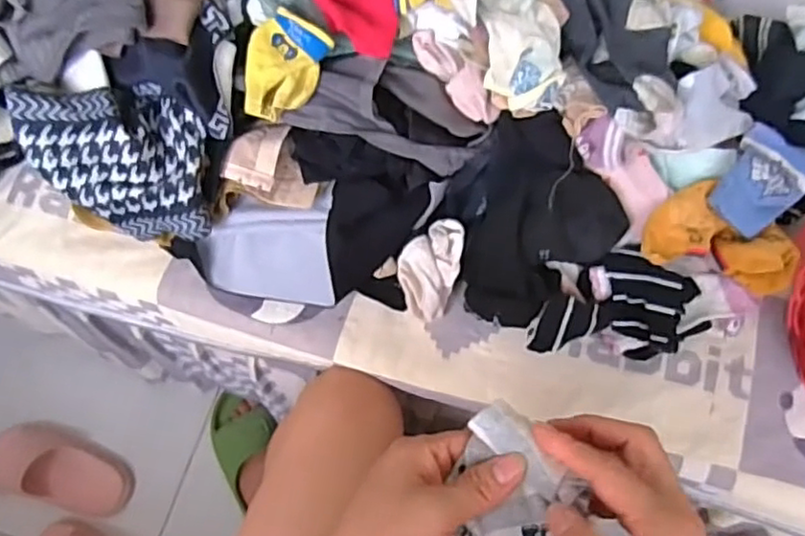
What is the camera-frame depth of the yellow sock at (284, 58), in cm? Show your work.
Opposite edges: (301, 18), (258, 119)
Actual span across the line of sight ≈ 9.4 cm
Span in pixels = √((301 − 258)² + (119 − 18)²) = 110 px
Focal length ≈ 660 px
Distance from the camera = focal length × actual span / span in pixels = 660 × 9.4 / 110 = 56.4 cm
